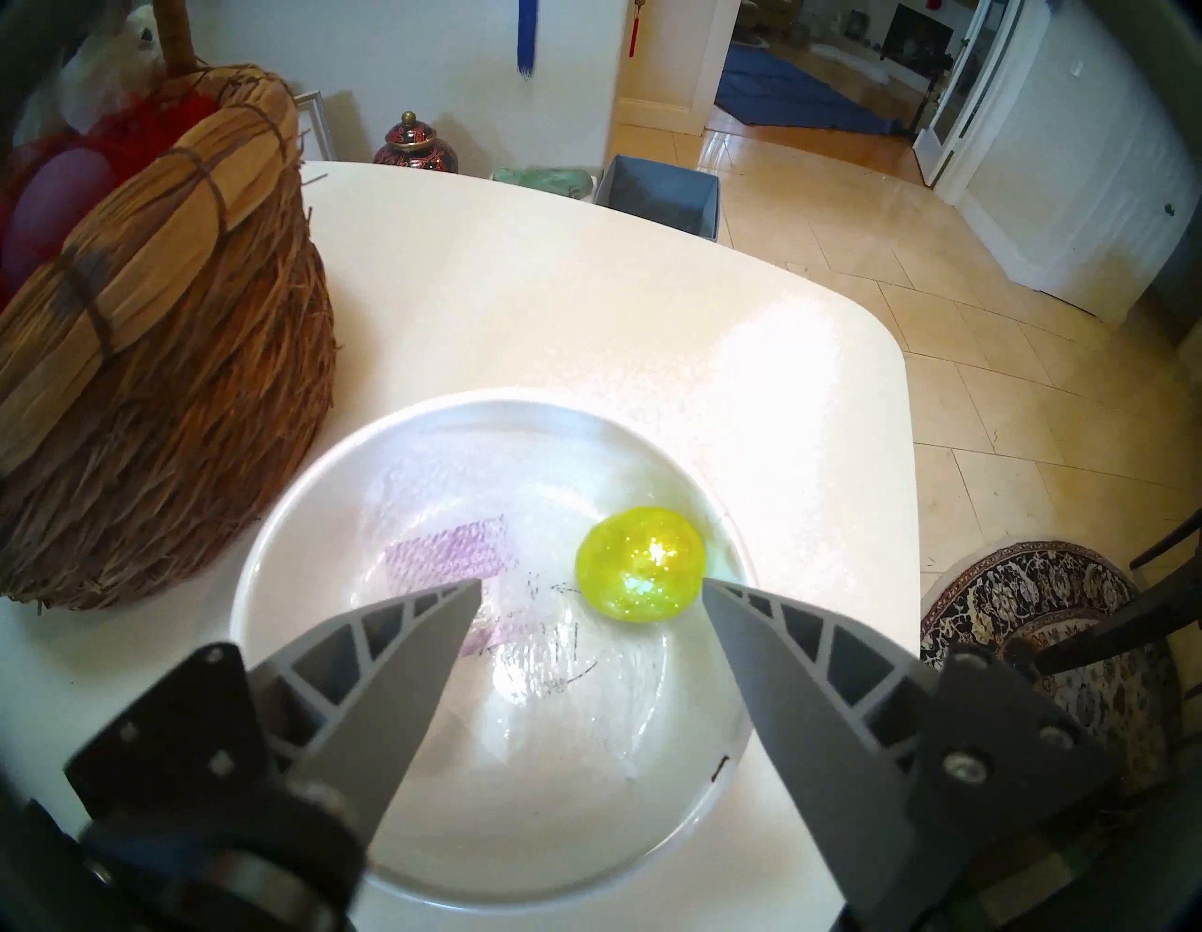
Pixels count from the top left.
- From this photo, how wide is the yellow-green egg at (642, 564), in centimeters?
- ~3.9 centimeters
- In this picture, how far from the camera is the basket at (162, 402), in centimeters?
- ~10.2 centimeters
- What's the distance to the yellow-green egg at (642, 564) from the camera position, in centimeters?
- ~12.9 centimeters
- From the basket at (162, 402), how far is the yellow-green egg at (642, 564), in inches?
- ~5.4 inches
